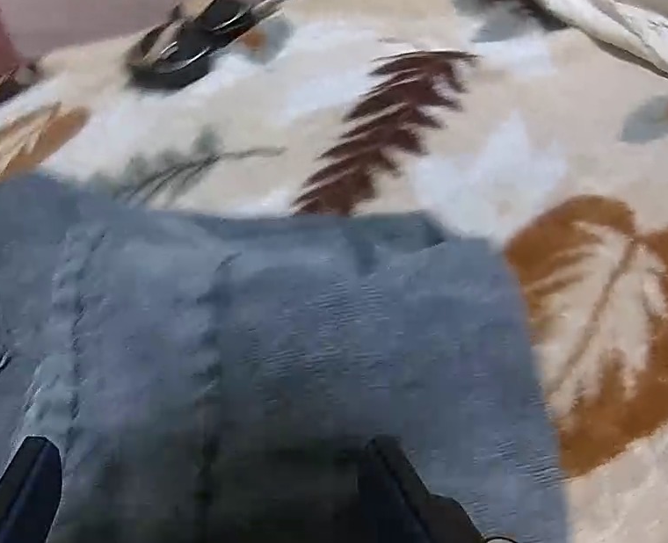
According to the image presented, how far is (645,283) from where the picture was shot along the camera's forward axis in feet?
0.620

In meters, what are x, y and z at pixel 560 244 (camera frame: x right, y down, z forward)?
(0.094, -0.012, 0.208)

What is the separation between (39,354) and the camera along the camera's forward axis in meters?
0.186

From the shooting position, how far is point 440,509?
0.300ft

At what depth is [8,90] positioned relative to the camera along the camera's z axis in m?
0.397

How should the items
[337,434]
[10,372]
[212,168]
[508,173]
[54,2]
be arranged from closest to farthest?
[337,434], [10,372], [508,173], [212,168], [54,2]

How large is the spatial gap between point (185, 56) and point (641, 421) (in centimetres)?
31.7

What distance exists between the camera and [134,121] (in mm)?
318

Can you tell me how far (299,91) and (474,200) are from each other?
0.425ft

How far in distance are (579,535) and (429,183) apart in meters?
0.158

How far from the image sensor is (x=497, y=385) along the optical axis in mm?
162

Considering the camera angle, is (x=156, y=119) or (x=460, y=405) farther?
(x=156, y=119)

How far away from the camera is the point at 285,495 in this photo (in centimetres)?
14.5

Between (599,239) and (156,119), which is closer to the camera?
(599,239)

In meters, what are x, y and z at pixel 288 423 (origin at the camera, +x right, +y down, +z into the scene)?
(-0.013, 0.045, 0.157)

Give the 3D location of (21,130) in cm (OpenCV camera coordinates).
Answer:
(-23.0, -11.2, 34.9)

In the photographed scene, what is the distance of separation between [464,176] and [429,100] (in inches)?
2.38

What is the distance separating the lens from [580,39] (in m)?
0.298

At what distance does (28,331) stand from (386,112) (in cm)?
20.4

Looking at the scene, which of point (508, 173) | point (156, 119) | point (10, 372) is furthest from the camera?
point (156, 119)

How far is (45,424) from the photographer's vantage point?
0.542 ft

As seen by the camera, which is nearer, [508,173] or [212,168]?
[508,173]

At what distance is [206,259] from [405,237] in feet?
0.254
